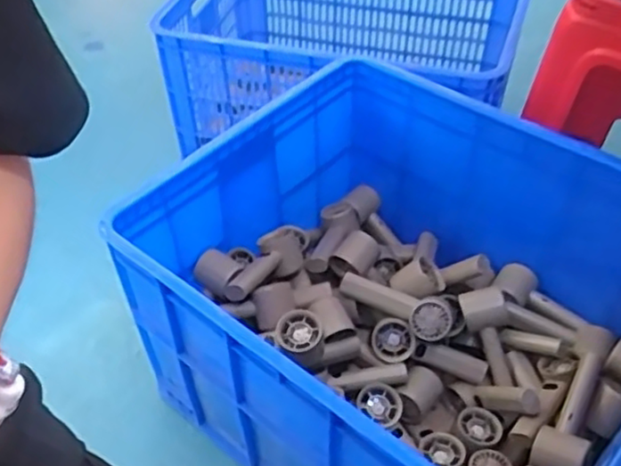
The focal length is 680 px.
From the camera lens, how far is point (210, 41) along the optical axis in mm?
1106

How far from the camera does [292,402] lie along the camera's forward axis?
0.673 m

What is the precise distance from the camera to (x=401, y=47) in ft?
4.664

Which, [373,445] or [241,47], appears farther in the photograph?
[241,47]

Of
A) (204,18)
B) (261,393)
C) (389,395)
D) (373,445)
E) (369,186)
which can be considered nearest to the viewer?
(373,445)

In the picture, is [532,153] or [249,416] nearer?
[249,416]

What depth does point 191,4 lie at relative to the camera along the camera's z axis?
1.232 metres

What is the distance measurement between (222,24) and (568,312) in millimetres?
829

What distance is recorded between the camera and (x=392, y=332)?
0.905 metres

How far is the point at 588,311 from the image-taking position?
0.964 metres

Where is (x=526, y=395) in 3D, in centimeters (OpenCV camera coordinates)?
(26.2, 19.9, 83.2)

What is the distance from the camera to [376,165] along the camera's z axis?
1.066 m

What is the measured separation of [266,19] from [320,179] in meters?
0.542

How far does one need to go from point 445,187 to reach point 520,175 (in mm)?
124

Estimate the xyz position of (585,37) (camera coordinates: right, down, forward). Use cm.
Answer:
(36.3, -25.6, 95.3)

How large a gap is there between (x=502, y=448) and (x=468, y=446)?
4.0 centimetres

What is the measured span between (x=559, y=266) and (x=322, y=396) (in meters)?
0.506

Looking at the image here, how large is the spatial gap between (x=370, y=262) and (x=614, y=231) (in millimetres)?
313

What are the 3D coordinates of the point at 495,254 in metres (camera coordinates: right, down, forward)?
(0.275, 0.034, 1.034)

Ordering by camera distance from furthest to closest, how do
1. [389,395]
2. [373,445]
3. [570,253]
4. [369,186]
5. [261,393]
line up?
[369,186] > [570,253] > [389,395] > [261,393] > [373,445]

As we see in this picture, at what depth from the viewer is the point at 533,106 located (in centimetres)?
117.6

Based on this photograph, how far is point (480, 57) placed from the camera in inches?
53.60

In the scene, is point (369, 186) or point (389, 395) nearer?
point (389, 395)
